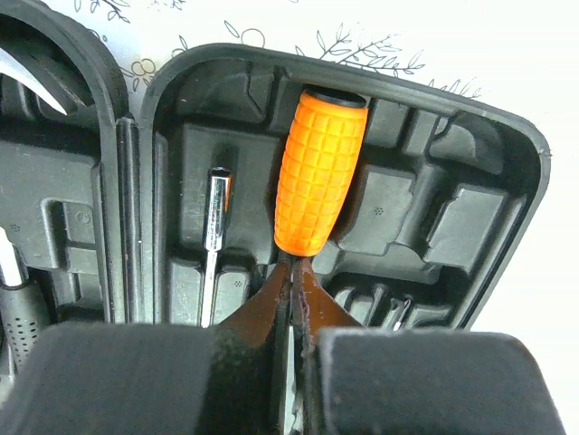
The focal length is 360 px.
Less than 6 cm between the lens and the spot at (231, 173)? Nope
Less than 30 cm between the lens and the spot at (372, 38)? Yep
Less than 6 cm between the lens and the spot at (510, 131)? Nope
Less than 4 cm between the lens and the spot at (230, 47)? Nope
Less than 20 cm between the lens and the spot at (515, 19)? Yep
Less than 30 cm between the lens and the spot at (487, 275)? Yep
